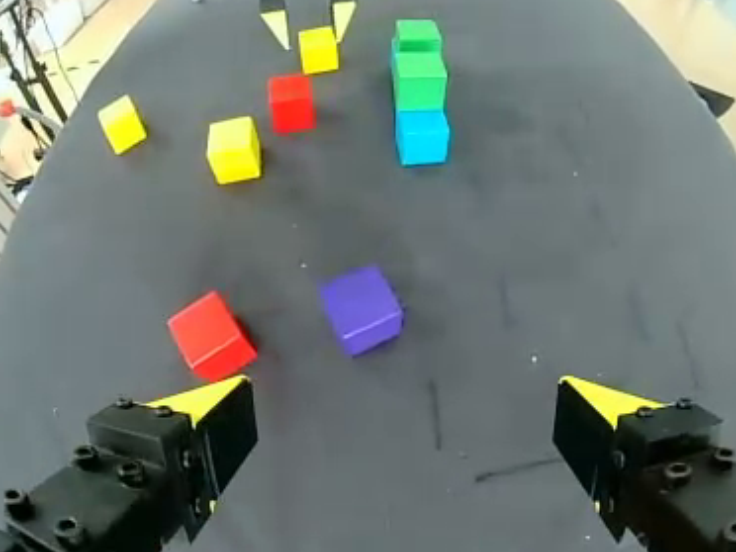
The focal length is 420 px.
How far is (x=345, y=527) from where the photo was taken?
170 mm

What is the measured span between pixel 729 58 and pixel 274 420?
335.3cm

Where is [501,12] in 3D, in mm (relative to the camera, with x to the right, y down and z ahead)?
(145, -298, 389)

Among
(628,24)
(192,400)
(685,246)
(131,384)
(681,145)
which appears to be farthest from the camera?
(628,24)

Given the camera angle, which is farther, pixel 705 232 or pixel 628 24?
pixel 628 24

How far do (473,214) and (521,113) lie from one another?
0.378 feet

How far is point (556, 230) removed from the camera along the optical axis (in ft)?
0.793

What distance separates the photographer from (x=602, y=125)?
290mm

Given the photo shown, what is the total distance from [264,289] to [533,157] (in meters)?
0.203

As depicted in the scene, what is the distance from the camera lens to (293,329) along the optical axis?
0.719 feet

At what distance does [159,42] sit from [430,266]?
1.337 ft

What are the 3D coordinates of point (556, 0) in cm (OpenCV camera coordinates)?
(23.7, -35.6, 41.6)

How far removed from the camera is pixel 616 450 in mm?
66

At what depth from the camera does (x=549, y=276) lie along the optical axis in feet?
0.745

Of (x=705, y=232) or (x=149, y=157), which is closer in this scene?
(x=705, y=232)

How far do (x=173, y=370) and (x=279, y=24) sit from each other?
0.903 feet

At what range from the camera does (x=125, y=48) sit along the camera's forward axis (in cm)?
38.6

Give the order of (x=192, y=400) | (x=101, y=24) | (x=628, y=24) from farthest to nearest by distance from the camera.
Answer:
(x=101, y=24)
(x=628, y=24)
(x=192, y=400)

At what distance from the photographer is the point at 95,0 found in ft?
7.207

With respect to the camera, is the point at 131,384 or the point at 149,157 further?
the point at 149,157

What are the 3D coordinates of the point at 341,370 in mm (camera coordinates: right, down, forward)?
(-14, 48, 208)

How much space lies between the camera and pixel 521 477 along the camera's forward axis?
176mm
